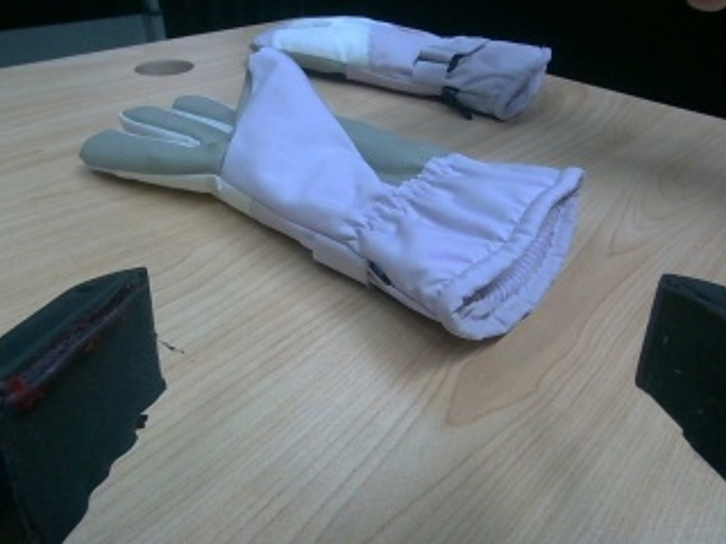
* **the surface at x=48, y=168 distance to camera:** 26.9 centimetres
* **nearer to lens (the surface at x=554, y=184 / the surface at x=85, y=338):** the surface at x=85, y=338
* **the surface at x=291, y=130 camera range:** 22.4 centimetres
* **estimated depth of the surface at x=200, y=87:** 38.6 centimetres
* **farther one between the surface at x=71, y=513 and the surface at x=538, y=218:** the surface at x=538, y=218
* **distance between the surface at x=538, y=218 and the surface at x=85, y=338:** 16.1 centimetres
